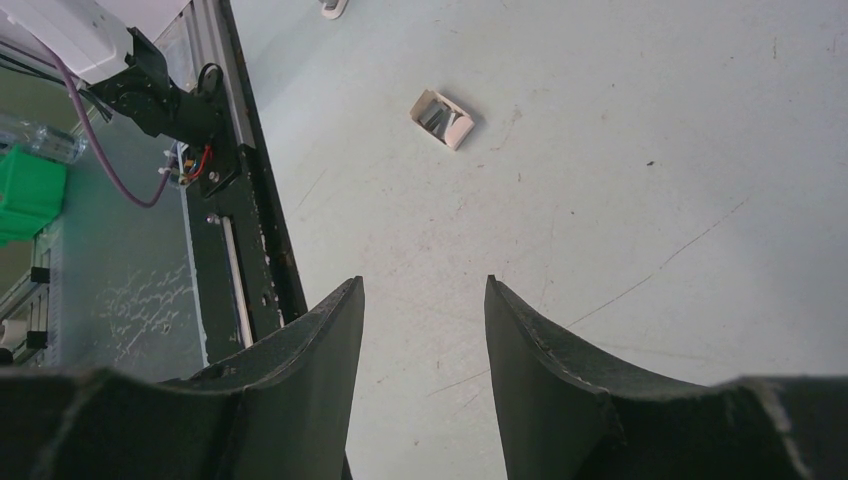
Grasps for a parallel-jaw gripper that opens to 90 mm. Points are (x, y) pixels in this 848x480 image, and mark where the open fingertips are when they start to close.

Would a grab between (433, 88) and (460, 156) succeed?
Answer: Yes

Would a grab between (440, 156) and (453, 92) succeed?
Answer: No

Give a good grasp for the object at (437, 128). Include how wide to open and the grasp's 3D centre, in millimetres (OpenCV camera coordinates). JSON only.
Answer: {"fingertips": [[426, 146], [463, 97]], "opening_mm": 55, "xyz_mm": [16, -108, 393]}

